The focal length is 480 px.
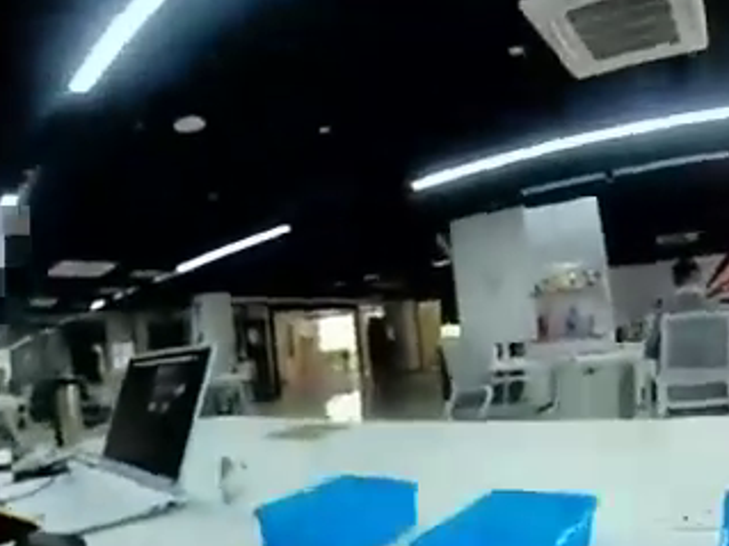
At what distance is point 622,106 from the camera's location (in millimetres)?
3104

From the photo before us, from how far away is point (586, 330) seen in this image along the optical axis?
3.74 metres

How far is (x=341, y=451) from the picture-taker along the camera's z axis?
3.235ft

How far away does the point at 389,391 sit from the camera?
4781 mm

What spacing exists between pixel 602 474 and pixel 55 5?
2.70 metres

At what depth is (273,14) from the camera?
222.0 cm

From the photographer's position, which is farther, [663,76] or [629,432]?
[663,76]

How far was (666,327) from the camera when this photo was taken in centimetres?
219.9

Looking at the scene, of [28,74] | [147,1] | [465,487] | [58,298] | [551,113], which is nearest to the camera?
[465,487]

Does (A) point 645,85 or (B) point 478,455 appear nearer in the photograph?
(B) point 478,455

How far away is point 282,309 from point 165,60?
2.93 metres

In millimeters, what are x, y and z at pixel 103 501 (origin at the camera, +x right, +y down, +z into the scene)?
(-399, 343, 601)

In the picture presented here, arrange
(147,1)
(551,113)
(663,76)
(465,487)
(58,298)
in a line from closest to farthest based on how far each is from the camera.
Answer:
1. (465,487)
2. (147,1)
3. (663,76)
4. (551,113)
5. (58,298)

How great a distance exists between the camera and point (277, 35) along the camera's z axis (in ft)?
7.86

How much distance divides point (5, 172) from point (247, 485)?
3.76m

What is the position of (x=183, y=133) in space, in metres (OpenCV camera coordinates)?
(-1.280, -1.056, 3.260)

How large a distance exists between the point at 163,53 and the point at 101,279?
309.8 centimetres

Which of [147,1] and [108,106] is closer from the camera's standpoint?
[147,1]

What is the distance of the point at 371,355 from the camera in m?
4.83

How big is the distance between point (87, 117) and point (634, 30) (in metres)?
3.34

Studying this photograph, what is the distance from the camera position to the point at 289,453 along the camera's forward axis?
982 millimetres

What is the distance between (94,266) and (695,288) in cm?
520.7

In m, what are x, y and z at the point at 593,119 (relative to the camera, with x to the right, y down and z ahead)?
(1.782, -1.240, 3.348)
